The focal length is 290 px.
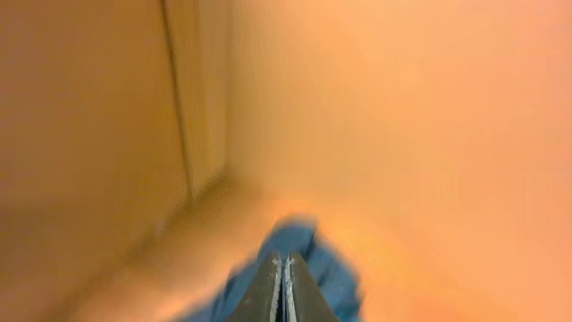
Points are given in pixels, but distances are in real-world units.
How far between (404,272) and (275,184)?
305 mm

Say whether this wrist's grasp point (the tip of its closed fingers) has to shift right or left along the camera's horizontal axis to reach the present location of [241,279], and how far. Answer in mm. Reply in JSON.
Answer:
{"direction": "left", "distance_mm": 66}

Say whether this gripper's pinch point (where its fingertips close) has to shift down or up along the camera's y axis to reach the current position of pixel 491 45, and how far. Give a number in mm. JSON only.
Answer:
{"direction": "up", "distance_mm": 158}

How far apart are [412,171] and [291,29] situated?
276 mm

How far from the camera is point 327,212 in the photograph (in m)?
0.601

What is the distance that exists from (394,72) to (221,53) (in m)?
0.281

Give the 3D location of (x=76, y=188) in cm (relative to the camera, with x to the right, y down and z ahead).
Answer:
(-27.5, 3.5, 37.6)

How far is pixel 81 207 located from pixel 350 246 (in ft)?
1.487

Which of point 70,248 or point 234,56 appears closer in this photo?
point 70,248

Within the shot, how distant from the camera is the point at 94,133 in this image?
0.365 m

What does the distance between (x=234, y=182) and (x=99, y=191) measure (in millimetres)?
290

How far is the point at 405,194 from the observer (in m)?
0.476

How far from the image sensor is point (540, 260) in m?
0.420

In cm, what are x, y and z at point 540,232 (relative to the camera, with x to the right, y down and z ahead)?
(34.9, 9.7, 39.4)

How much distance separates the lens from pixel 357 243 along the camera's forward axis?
573 mm

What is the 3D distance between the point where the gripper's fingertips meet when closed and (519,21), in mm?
347

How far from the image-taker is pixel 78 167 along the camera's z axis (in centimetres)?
36.5

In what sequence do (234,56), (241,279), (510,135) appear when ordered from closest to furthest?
(510,135) < (241,279) < (234,56)

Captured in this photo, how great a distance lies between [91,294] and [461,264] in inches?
24.01

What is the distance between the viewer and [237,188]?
646 millimetres

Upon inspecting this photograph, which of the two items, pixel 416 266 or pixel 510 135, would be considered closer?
pixel 510 135

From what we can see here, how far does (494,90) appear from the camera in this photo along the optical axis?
328mm

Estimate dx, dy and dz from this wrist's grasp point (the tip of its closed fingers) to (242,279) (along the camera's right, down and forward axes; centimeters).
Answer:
(-6.4, 14.2, 33.6)

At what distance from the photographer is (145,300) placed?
45.0cm

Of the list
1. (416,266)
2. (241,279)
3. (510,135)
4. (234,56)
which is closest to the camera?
(510,135)

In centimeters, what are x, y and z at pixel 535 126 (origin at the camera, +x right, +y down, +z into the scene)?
(28.5, -4.0, 32.8)
